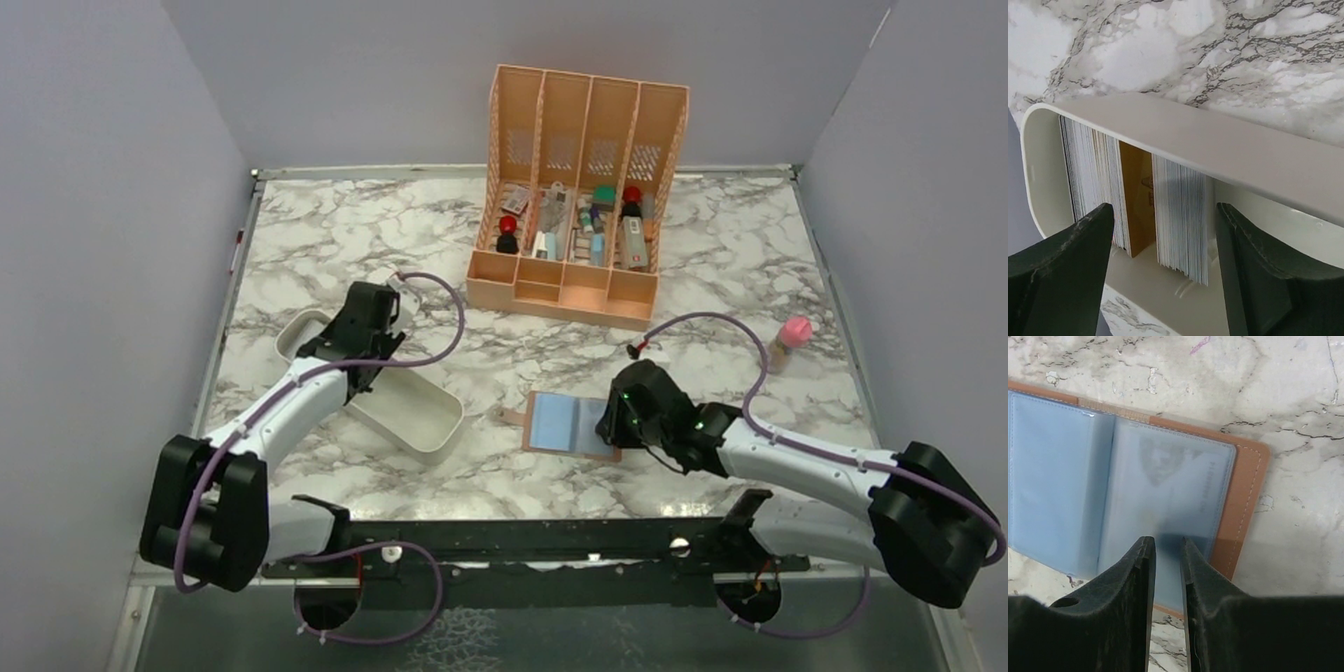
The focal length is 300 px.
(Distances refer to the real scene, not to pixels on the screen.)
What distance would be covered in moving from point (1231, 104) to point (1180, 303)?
0.121 metres

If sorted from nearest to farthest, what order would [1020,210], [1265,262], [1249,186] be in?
[1265,262], [1249,186], [1020,210]

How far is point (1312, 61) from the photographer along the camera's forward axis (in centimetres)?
15.3

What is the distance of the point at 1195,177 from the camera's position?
0.502 ft

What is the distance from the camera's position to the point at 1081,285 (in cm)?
9.6

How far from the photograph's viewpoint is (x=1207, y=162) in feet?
0.388

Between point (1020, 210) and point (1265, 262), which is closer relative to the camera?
point (1265, 262)

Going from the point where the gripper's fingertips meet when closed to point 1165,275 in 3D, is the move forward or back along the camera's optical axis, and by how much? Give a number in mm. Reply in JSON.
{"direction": "forward", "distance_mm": 37}

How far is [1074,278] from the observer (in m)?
0.089

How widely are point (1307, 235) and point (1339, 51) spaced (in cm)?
10.4

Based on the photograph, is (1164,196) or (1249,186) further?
(1164,196)

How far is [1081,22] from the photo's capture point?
0.236m

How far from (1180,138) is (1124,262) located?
9.9 cm

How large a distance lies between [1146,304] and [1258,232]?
0.326 feet

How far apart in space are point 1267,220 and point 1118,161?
10.0 centimetres

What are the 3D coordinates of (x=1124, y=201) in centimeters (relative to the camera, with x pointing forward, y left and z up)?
(18.3, 3.1, -2.0)

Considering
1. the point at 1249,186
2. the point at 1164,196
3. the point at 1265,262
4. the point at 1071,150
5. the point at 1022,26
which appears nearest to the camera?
the point at 1265,262

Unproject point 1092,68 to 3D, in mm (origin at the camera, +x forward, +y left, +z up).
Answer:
(245, 67, 79)

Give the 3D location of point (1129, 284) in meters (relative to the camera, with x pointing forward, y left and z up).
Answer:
(0.182, 0.028, -0.070)

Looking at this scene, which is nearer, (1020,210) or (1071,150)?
(1071,150)

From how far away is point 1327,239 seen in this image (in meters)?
0.174

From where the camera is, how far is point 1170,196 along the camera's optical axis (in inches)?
6.56

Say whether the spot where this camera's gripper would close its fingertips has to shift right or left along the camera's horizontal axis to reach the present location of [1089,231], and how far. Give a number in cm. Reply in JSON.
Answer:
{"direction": "left", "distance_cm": 2.5}

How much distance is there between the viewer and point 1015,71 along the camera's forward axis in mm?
309

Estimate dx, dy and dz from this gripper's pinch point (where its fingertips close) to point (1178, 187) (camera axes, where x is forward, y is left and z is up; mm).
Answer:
(13, -6, 10)

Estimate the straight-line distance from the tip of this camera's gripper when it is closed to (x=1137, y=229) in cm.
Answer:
5.2

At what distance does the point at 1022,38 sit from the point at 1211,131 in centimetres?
23.1
